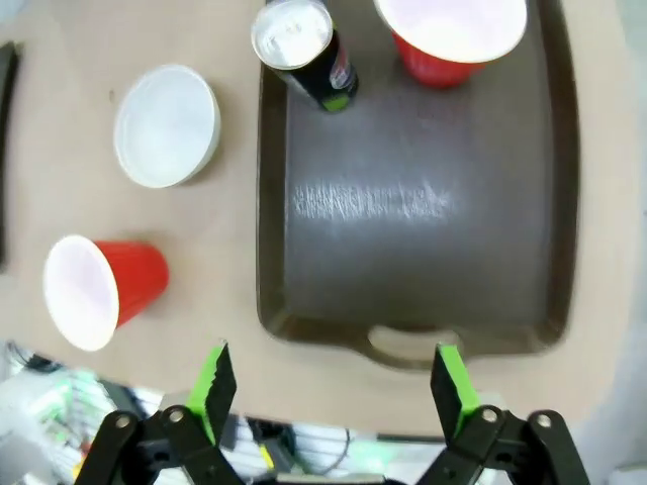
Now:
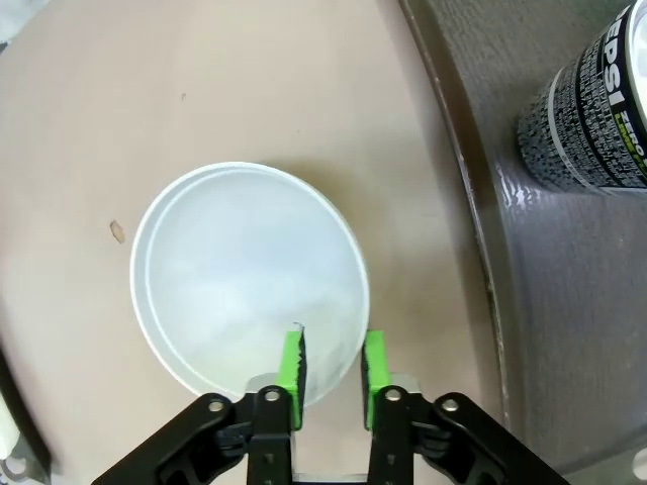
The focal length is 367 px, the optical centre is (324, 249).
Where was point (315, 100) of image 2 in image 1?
[222, 50]
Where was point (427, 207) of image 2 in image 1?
[254, 109]
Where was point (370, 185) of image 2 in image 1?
[232, 93]
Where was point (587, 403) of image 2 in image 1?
[329, 256]
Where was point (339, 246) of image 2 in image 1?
[207, 117]
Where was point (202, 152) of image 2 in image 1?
[166, 63]
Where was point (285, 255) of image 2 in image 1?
[183, 118]
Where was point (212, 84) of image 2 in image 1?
[182, 32]
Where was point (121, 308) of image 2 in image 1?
[96, 137]
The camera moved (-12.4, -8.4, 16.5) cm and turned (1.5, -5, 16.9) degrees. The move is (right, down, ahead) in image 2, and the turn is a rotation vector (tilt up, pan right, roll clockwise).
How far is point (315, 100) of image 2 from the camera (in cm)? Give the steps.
Same point in image 1: (222, 50)
Lens distortion: too large to triangulate
Estimated depth ≈ 17.7 cm
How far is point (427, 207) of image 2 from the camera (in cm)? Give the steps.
Same point in image 1: (254, 109)
Lens distortion: too large to triangulate
Estimated depth ≈ 17.5 cm
